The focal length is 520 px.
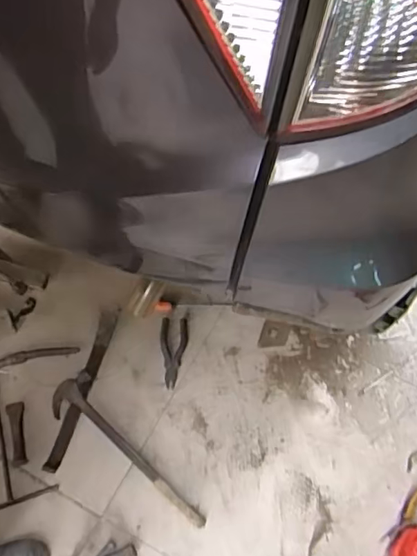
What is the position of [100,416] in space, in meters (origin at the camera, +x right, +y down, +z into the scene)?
(-0.243, 0.315, 1.178)

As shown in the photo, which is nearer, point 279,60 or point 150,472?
point 279,60

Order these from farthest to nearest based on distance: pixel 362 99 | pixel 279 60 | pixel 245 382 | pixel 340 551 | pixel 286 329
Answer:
pixel 245 382, pixel 340 551, pixel 286 329, pixel 362 99, pixel 279 60

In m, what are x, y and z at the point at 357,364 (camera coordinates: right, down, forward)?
(0.365, 0.211, 1.237)

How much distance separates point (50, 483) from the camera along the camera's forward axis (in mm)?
1124

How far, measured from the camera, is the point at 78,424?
1.170m

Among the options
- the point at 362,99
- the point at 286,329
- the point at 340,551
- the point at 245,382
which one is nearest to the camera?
the point at 362,99

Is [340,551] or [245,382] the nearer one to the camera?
[340,551]

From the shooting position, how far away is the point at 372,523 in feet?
3.516

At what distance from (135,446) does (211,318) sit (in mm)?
349

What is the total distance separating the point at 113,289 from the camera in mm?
1311

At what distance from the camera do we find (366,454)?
44.97 inches

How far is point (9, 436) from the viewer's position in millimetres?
1176

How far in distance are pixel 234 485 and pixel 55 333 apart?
0.552m

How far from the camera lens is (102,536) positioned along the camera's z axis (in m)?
1.081

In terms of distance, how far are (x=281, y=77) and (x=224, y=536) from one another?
981 mm

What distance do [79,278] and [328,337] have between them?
0.643 m

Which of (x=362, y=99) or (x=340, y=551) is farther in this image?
(x=340, y=551)

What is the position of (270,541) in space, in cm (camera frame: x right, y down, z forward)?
(13.1, 55.5, 107.5)

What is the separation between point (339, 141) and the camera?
437 mm

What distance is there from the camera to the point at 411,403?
1.188 meters

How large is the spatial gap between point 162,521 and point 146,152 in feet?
2.935

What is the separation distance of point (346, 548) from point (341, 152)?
0.928 m
